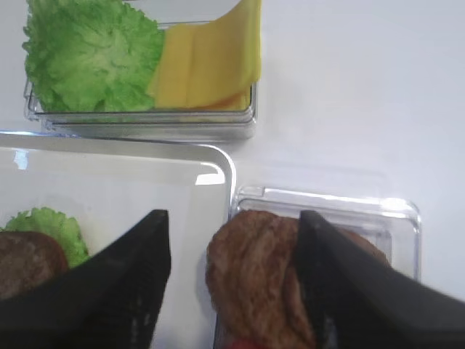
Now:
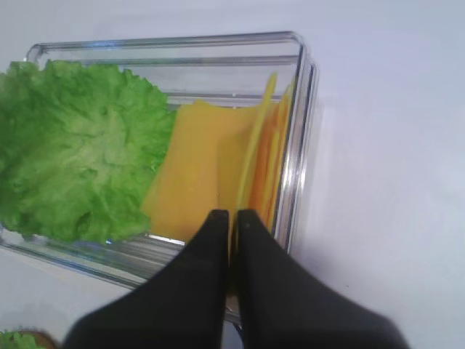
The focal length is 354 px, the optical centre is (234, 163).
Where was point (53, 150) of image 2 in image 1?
[75, 53]
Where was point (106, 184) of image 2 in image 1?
[116, 79]
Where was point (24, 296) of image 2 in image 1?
[26, 193]
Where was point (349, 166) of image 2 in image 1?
[278, 62]
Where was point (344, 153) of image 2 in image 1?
[274, 56]
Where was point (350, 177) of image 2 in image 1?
[279, 68]
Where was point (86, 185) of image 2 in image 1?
[100, 80]
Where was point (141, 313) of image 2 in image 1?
on the gripper
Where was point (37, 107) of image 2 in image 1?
[64, 20]
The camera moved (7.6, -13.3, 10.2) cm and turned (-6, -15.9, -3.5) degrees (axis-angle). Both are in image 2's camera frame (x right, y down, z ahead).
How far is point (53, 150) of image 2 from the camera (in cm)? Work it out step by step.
In image 1: (75, 53)
Lens distortion: small
With the camera's turn undone = (75, 53) rotated by (6, 15.9, 3.5) degrees = (186, 15)
Shift in y = 15 - 150 = -135 px
Pixels from centre = 15 - 163 = -148 px
Depth = (focal length * move down - pixels from centre * move ahead) / shift = (354 * (-13.3) - (-148) * 10.2) / (-135) = (-4708.2 - (-1509.6)) / (-135) = -3198.6 / (-135) = 23.7 cm
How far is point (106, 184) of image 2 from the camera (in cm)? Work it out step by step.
In image 1: (116, 79)
Lens distortion: small
With the camera's turn undone = (116, 79) rotated by (6, 15.9, 3.5) degrees = (223, 40)
Shift in y = 40 - 184 = -144 px
Pixels from centre = 40 - 163 = -123 px
Depth = (focal length * move down - pixels from centre * move ahead) / shift = (354 * (-13.3) - (-123) * 10.2) / (-144) = (-4708.2 - (-1254.6)) / (-144) = -3453.6 / (-144) = 24.0 cm
